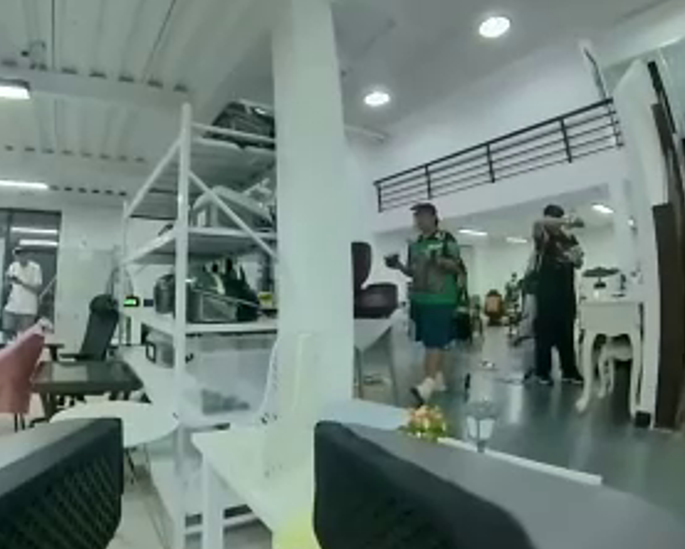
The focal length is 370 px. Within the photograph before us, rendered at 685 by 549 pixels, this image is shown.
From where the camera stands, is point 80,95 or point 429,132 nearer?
point 80,95

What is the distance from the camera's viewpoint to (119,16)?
5.698ft

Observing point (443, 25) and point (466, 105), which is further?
point (466, 105)

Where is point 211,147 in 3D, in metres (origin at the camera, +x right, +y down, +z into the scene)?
(-0.593, -0.603, 1.619)

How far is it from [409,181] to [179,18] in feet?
23.000

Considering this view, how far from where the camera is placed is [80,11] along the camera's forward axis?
1.588 metres

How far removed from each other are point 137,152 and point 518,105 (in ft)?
21.397

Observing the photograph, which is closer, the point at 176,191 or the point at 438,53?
the point at 176,191

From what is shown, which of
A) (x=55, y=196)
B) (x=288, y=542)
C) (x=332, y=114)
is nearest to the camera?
(x=288, y=542)

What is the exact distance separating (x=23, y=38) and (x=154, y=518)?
10.406ft

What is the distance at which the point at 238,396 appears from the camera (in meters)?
1.717

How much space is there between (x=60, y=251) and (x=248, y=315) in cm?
458.3

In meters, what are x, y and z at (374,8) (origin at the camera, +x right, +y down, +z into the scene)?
(0.773, -4.288, 5.494)

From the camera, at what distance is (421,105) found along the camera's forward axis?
8.000 metres

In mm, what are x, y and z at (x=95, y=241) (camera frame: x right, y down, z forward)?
(-3685, -470, 4799)

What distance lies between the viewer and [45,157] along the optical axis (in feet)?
11.755

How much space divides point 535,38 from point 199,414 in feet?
25.915

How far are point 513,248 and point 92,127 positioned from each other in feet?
23.626

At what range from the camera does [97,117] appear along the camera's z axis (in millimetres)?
2996

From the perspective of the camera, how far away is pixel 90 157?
3921 mm

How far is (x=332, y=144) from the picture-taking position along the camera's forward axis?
1661 mm

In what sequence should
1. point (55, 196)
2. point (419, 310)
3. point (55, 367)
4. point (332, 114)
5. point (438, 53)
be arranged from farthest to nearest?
point (438, 53) → point (55, 196) → point (419, 310) → point (55, 367) → point (332, 114)

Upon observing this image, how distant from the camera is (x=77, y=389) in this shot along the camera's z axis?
168.9 cm
